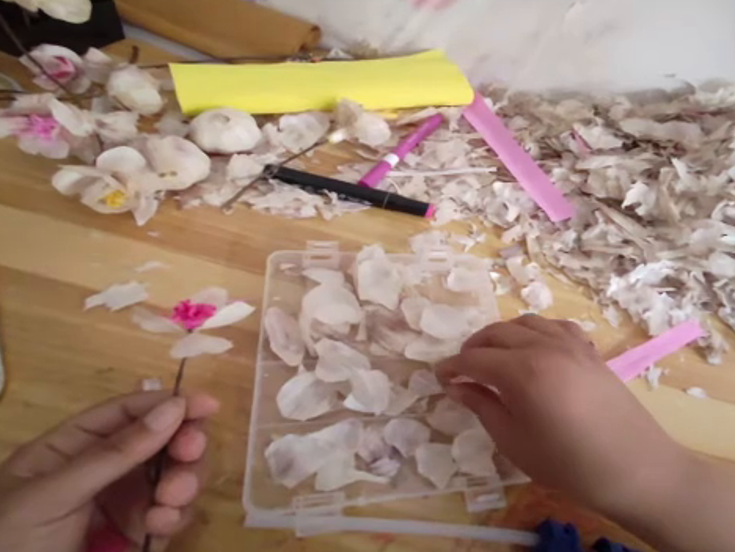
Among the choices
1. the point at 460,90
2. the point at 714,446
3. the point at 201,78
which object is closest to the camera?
the point at 714,446

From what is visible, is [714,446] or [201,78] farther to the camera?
[201,78]

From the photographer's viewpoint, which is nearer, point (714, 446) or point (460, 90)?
point (714, 446)

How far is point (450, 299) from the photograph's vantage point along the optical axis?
351 mm

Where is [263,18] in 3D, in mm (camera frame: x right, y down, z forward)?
(-98, -322, 450)

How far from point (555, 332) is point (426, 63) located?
360mm

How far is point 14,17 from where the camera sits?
0.375m

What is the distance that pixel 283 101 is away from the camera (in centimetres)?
40.6

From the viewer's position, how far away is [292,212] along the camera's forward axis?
36.5cm

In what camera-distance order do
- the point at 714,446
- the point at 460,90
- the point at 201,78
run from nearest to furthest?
the point at 714,446 → the point at 201,78 → the point at 460,90

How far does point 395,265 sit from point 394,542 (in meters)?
0.197

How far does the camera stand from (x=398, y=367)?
1.004 feet

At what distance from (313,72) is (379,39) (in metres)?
0.107

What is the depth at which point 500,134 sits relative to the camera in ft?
1.403

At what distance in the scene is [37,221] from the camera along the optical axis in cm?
34.1

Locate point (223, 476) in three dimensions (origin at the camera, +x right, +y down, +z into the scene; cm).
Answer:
(-6.8, 12.9, 27.5)

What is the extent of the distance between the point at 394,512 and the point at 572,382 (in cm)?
13.0

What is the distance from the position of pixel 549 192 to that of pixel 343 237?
175 mm

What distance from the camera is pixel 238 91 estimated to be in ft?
1.308

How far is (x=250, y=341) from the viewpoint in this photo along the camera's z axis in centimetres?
30.7

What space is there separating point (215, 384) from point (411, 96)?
0.350 metres

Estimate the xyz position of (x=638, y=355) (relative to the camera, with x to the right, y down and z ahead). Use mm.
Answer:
(195, 76, 339)
